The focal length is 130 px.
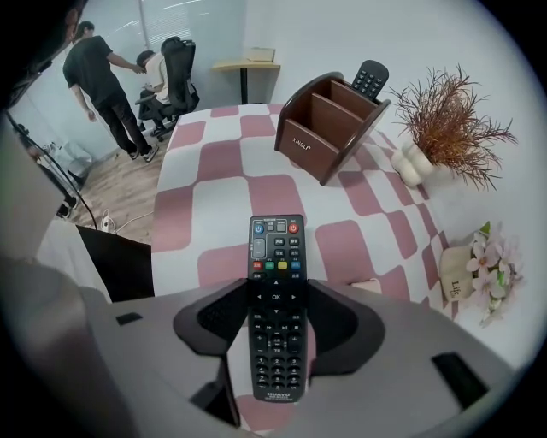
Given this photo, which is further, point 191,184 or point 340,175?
point 340,175

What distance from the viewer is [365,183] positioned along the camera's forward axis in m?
0.202

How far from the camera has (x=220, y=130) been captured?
204 mm

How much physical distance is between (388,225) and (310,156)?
16.8cm

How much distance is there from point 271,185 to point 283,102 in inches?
51.74

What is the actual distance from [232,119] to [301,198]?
22.6 centimetres

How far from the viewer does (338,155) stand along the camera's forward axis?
0.441 feet

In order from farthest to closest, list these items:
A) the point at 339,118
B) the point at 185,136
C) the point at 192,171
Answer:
1. the point at 185,136
2. the point at 192,171
3. the point at 339,118

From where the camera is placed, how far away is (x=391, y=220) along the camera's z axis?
0.180 meters

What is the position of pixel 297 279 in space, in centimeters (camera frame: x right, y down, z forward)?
(1.6, 4.8, 9.5)

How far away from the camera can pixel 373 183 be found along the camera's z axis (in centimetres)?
20.7

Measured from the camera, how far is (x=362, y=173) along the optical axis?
21.2cm

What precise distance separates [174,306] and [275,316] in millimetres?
74

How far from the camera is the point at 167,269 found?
112 mm

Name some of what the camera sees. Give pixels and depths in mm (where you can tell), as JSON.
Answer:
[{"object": "brown wooden organizer", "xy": [329, 124], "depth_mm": 155}, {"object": "dried plant", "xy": [444, 119]}, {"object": "small flower pot", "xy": [491, 266]}, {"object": "black remote control", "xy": [275, 257], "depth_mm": 97}]

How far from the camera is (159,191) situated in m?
0.145

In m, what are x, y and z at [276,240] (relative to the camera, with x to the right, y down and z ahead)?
(0.000, 0.018, 0.100)
